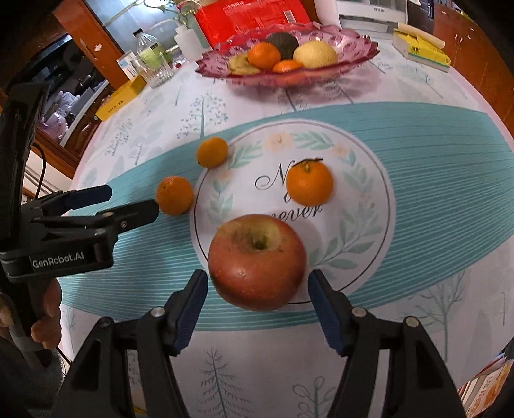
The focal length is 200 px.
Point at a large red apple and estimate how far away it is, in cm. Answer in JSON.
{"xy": [257, 258], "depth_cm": 10.6}
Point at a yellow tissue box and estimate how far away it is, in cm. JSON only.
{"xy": [132, 87], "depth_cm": 40.0}
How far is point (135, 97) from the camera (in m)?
0.428
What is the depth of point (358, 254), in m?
0.144
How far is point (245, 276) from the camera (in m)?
0.104
